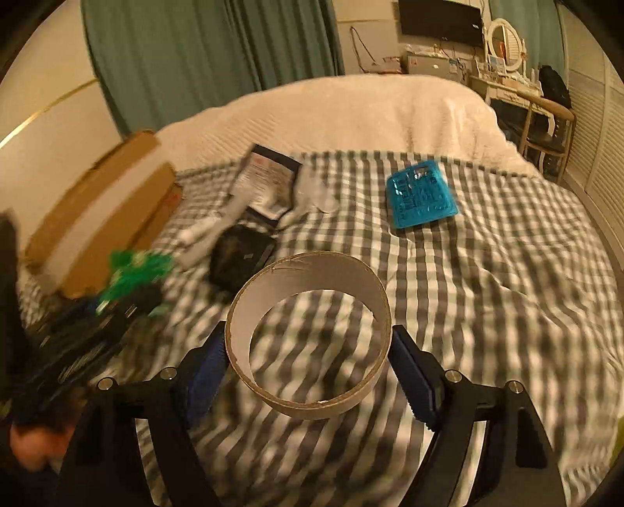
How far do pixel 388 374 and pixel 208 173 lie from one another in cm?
41.3

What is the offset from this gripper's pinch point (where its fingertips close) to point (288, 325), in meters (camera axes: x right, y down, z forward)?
(-0.019, 0.014, 0.056)

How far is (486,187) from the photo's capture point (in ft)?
0.769

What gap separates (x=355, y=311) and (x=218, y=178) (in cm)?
31.8

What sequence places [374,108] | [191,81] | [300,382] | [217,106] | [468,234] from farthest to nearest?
[217,106] > [191,81] > [374,108] > [468,234] > [300,382]

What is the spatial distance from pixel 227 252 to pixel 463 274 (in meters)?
0.223

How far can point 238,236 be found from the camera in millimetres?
230

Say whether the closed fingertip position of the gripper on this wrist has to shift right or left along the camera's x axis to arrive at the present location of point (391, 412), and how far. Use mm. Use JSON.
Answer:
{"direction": "right", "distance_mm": 50}

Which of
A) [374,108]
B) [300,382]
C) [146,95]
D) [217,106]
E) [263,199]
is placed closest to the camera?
[300,382]

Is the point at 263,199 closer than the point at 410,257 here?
No

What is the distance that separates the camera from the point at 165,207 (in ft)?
1.081

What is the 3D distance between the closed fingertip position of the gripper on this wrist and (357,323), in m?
0.061

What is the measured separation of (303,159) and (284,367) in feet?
0.962

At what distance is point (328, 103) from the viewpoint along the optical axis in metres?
0.399

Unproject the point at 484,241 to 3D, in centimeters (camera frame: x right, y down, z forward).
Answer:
(16.8, -2.0, 18.8)

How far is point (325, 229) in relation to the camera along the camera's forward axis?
0.827ft

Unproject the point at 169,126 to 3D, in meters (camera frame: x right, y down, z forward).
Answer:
(-0.501, -0.480, 0.642)

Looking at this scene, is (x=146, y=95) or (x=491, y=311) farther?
(x=146, y=95)

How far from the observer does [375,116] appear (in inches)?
14.48

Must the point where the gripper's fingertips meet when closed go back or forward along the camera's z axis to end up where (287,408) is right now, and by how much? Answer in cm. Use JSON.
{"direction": "back", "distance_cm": 5.1}

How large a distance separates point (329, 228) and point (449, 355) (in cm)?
17.0

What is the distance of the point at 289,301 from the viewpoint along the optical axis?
20.2 centimetres

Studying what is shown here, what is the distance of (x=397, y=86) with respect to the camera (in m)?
0.410

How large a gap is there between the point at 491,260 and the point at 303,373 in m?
0.193

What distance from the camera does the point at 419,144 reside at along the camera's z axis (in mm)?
314

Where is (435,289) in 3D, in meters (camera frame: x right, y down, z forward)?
(0.110, 0.025, 0.190)

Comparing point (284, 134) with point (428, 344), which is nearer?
point (428, 344)
